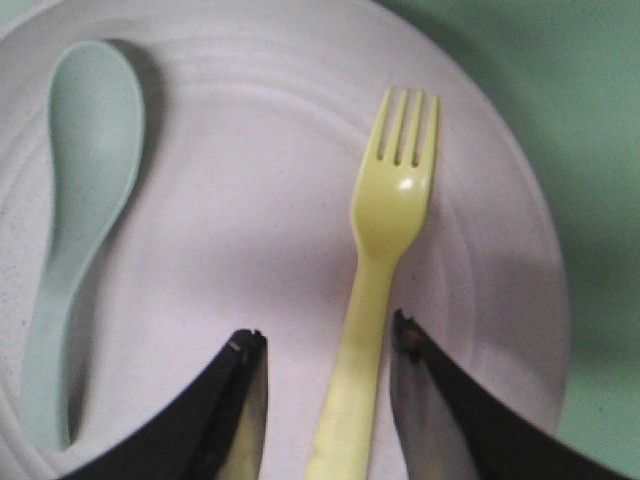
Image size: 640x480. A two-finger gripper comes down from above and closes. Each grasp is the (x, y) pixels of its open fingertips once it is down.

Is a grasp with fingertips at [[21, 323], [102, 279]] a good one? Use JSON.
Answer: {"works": false, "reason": "slips"}

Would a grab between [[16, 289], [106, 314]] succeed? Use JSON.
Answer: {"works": true}

